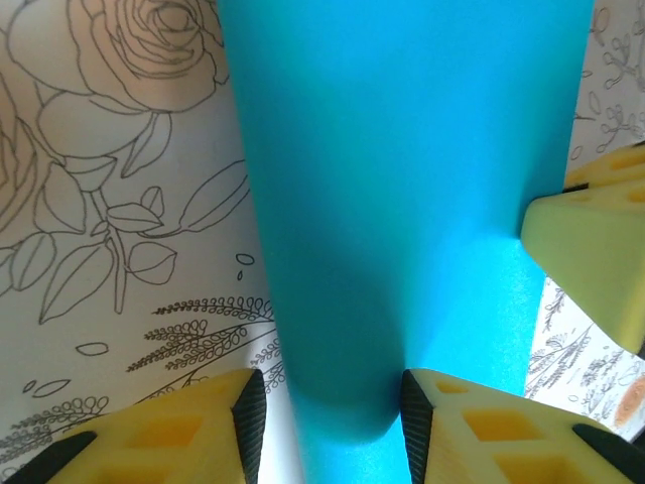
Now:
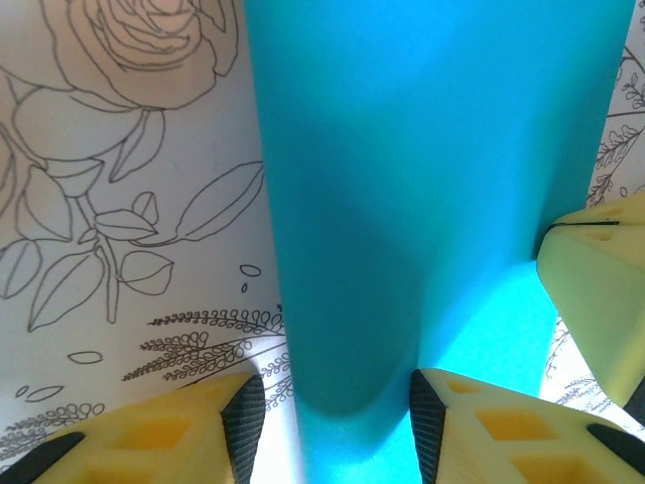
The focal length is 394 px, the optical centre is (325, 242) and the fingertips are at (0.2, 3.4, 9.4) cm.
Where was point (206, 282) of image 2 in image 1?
[205, 271]
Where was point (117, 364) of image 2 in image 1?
[122, 355]
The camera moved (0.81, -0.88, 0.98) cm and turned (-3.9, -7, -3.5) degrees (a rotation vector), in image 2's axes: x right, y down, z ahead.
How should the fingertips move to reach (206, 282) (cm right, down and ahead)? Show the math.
In image 1: (205, 271)
Lens distortion: small
With the camera's turn undone = (205, 271) rotated by (3.9, 7, 3.5) degrees = (255, 238)
Disparity in x = 255 - 206 = 49 px
Pixels from centre = 255 - 325 = -70 px
Depth = (focal length * move right - pixels from centre * move ahead) / disparity = (394 * 0.81 - (-70) * 0.98) / 49 = (319.14 - (-68.6)) / 49 = 387.74 / 49 = 7.9 cm
Right of the camera = (x - centre x) * depth / focal length = (206 - 325) * 7.9 / 394 = -2.4 cm
Down from the camera = (y - centre y) * depth / focal length = (282 - 242) * 7.9 / 394 = 0.8 cm
From the fingertips = (right, down, depth) - fingertips = (-2.4, 0.8, 7.9) - (0.2, 3.4, 9.4) = (-2.6, -2.6, -1.5) cm
Between the fingers? no
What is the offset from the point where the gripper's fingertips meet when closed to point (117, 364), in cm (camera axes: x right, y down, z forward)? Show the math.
In image 1: (122, 355)
Lens distortion: small
With the camera's turn undone = (122, 355) rotated by (3.9, 7, 3.5) degrees = (177, 311)
Disparity in x = 177 - 117 = 60 px
Pixels from centre = 177 - 325 = -148 px
Depth = (focal length * move right - pixels from centre * move ahead) / disparity = (394 * 0.81 - (-148) * 0.98) / 60 = (319.14 - (-145.04)) / 60 = 464.18 / 60 = 7.7 cm
Right of the camera = (x - centre x) * depth / focal length = (117 - 325) * 7.7 / 394 = -4.1 cm
Down from the camera = (y - centre y) * depth / focal length = (364 - 242) * 7.7 / 394 = 2.4 cm
From the fingertips = (right, down, depth) - fingertips = (-4.1, 2.4, 7.7) - (0.2, 3.4, 9.4) = (-4.3, -1.0, -1.7) cm
Between the fingers? maybe
